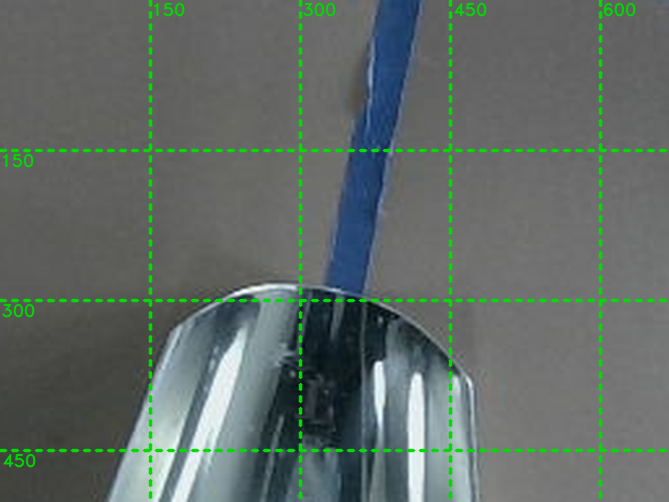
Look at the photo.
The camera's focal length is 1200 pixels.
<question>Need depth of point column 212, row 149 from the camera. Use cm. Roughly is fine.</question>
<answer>The camera sees point column 212, row 149 at a depth of 29 cm.</answer>
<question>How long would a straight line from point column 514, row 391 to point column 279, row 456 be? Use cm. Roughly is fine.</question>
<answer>distance from point column 514, row 391 to point column 279, row 456 is roughly 6 cm</answer>
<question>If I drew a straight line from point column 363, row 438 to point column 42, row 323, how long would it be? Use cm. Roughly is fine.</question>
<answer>The straight-line distance between point column 363, row 438 and point column 42, row 323 is 8 cm.</answer>
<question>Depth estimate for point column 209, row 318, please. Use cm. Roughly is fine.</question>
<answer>The range from the camera to point column 209, row 318 is 28 cm.</answer>
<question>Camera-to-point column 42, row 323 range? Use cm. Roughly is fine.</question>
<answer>By my estimate, point column 42, row 323 is 30 cm from the camera.</answer>
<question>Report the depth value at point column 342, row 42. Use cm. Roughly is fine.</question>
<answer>The depth of point column 342, row 42 is 29 cm.</answer>
